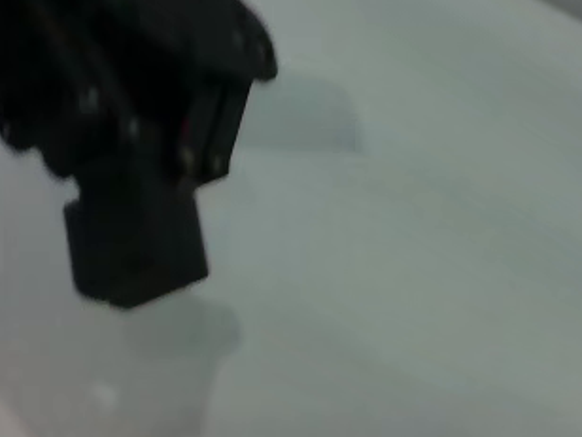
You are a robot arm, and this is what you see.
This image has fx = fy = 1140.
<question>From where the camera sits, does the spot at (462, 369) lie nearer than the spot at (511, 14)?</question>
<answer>yes</answer>
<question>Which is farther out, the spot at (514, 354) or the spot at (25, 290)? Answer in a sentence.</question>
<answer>Of the spot at (514, 354) and the spot at (25, 290), the one farther from the camera is the spot at (514, 354).</answer>
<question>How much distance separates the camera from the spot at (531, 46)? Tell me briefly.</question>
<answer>The scene depth at the spot at (531, 46) is 0.661 metres.</answer>
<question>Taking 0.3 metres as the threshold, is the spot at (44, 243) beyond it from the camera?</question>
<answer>yes</answer>
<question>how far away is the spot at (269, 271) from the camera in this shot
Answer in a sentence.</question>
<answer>The spot at (269, 271) has a depth from the camera of 0.397 metres.</answer>
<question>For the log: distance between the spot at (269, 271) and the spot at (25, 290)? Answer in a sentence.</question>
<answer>The estimated distance from the spot at (25, 290) to the spot at (269, 271) is 0.090 metres.</answer>
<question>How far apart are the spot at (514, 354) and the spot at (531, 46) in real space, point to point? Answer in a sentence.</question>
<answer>A string stretched from the spot at (514, 354) to the spot at (531, 46) would measure 0.280 metres.</answer>
